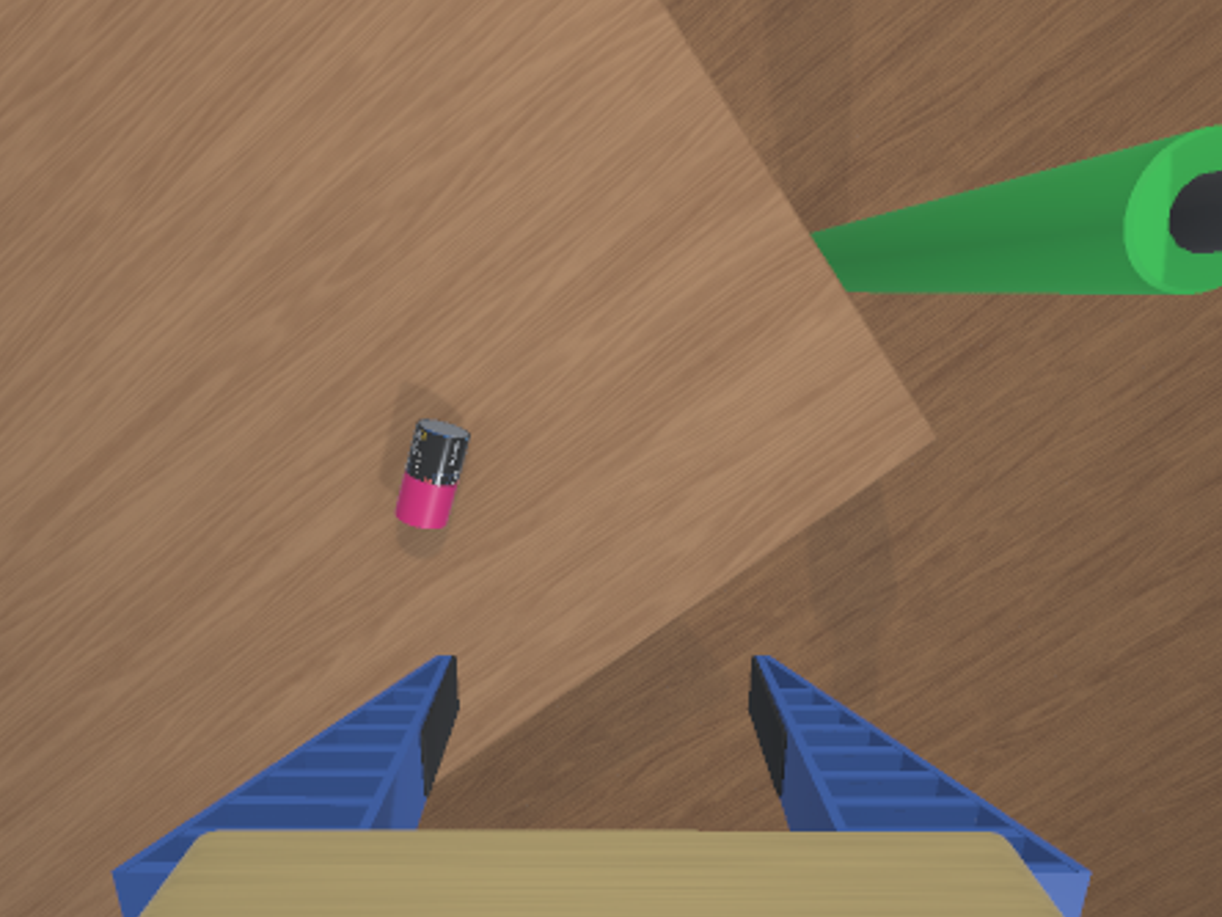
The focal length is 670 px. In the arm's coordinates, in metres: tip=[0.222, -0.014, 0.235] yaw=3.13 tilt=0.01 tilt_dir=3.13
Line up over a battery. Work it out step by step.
Battery: at (430, 475)
Spot straight below the gripper: (599, 433)
Error right in the image ≈ -0.101 m
Error up in the image ≈ -0.019 m
Image right, in the arm's axes = (cos(yaw), sin(yaw)) = (cos(3.13), sin(3.13)) = (-1.000, 0.012)
Image up, in the arm's axes = (-sin(yaw), cos(yaw)) = (-0.012, -1.000)
Move = error right × image right + error up × image up = -0.101 × (-1.000, 0.012) + (-0.019) × (-0.012, -1.000) = (0.101, 0.018) m
New position = tip + move = (0.222, -0.014) + (0.101, 0.018) = (0.323, 0.004) m
Length of the move = √(0.101² + 0.018²) = 0.103 m
Lined up already (within 0.02 m)? 0.103 ≥ 0.02, so no
